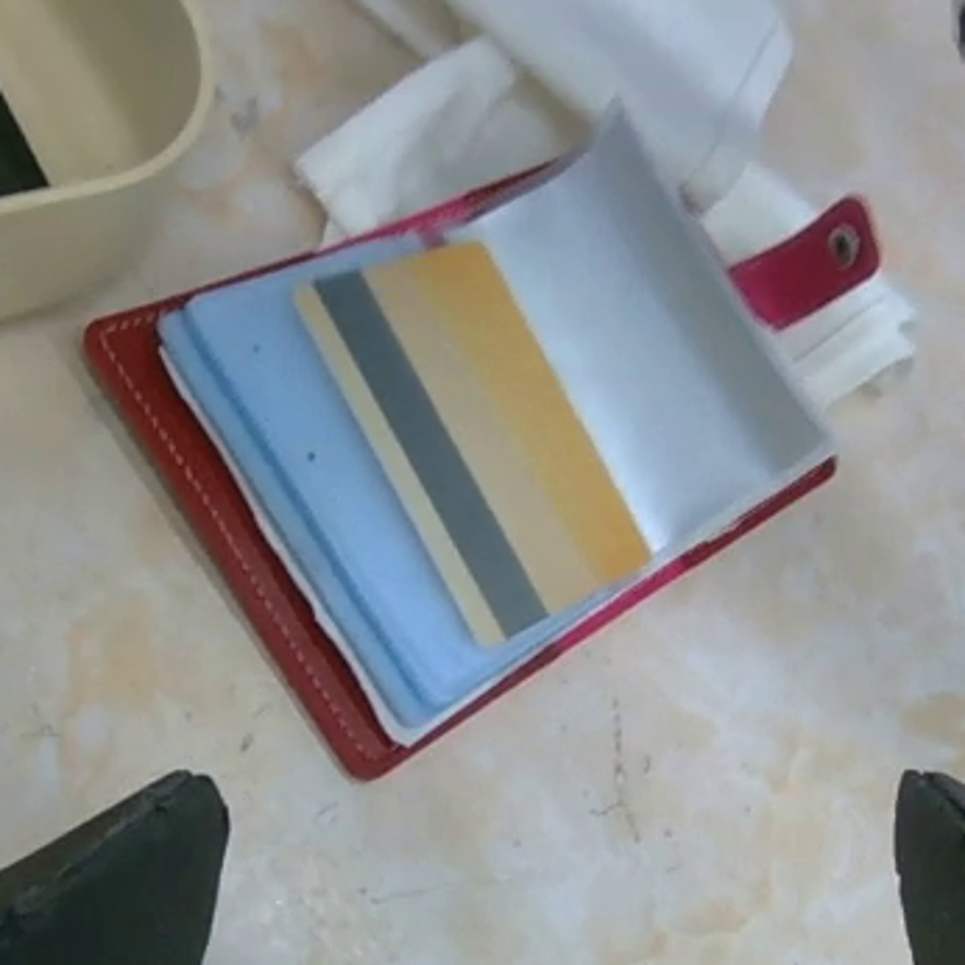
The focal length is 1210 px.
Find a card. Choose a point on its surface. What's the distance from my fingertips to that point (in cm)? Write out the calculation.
Where the fingertips would meet: at (552, 801), depth: about 14.9 cm
Card: at (430, 350), depth: about 26.2 cm
Forward = object depth - fingertip depth = 26.2 - 14.9 = 11.3 cm
Right of the fingertips: about -2.6 cm
Down from the fingertips: about -8.3 cm
Straight-line distance = sqrt(forward^2 + right^2 + down^2) = sqrt(11.3^2 + (-2.6)^2 + (-8.3)^2) = 14.3 cm
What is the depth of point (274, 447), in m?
0.234
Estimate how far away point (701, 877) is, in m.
0.271
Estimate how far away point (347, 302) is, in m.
0.254
